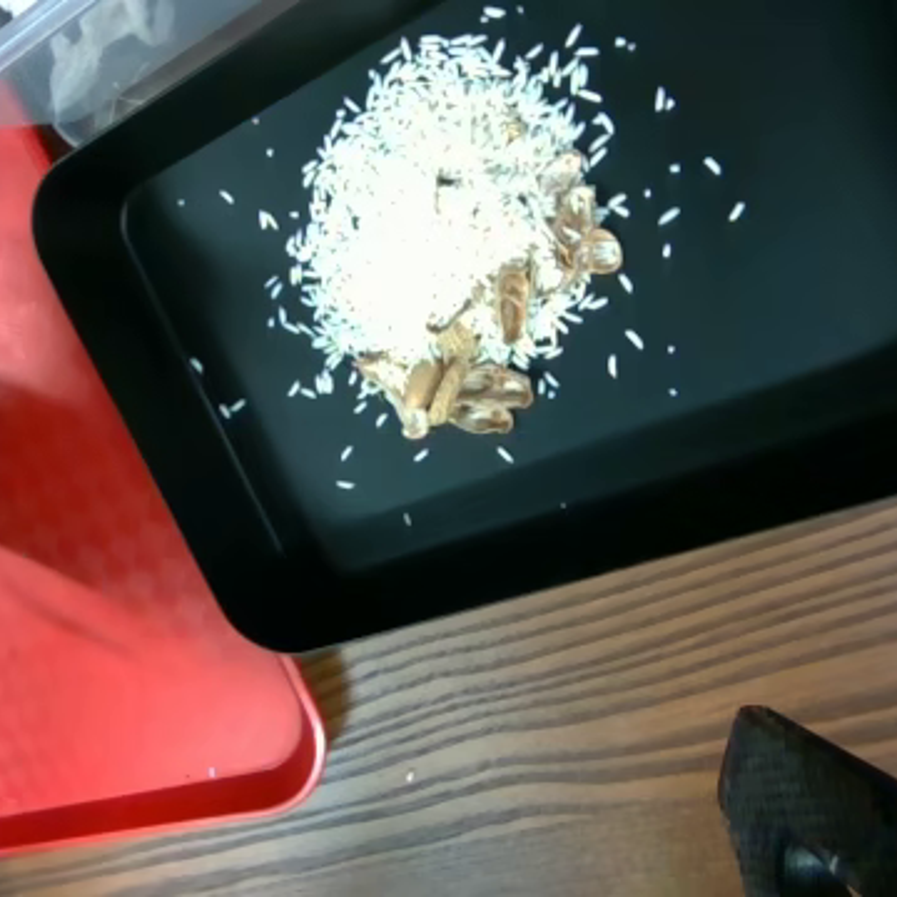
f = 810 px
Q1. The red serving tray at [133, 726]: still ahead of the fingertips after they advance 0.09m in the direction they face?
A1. Yes.

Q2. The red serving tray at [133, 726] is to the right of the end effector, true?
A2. No.

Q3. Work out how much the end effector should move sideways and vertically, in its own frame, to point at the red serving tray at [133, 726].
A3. 0.097m left, 0.208m down.

